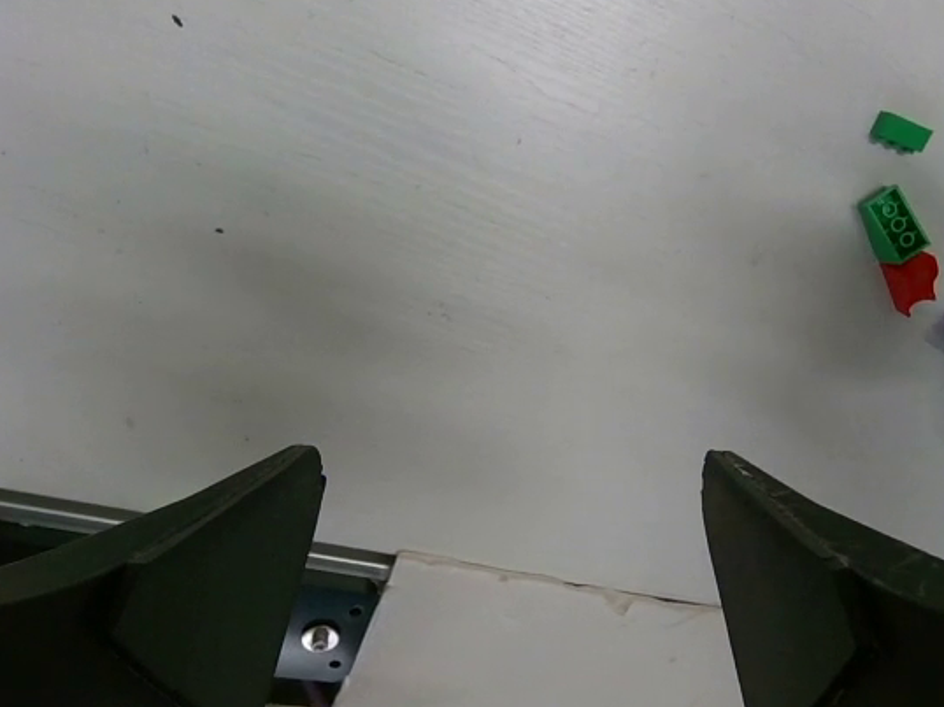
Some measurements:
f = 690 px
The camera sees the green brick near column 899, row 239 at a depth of 31 cm.
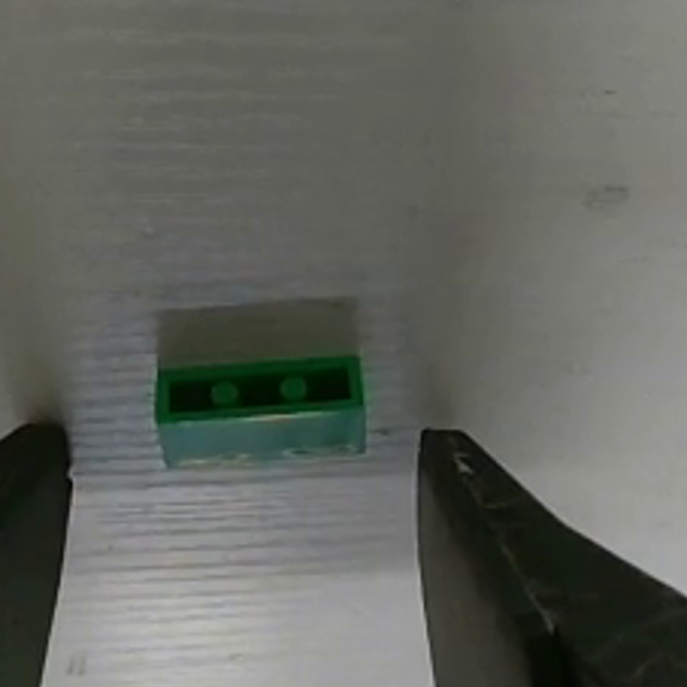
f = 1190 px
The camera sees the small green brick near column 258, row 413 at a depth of 14 cm.
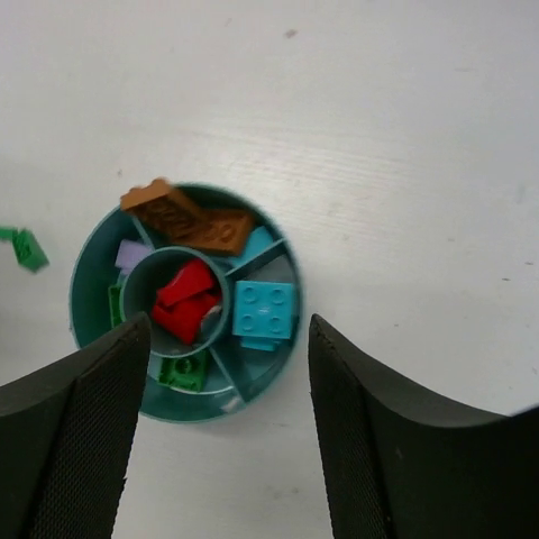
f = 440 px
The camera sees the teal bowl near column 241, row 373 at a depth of 29 cm.
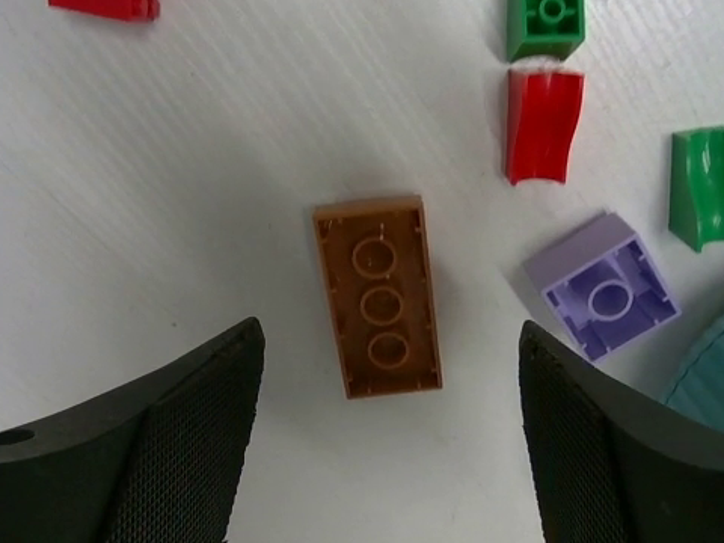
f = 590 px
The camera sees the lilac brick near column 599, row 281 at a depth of 17 cm.
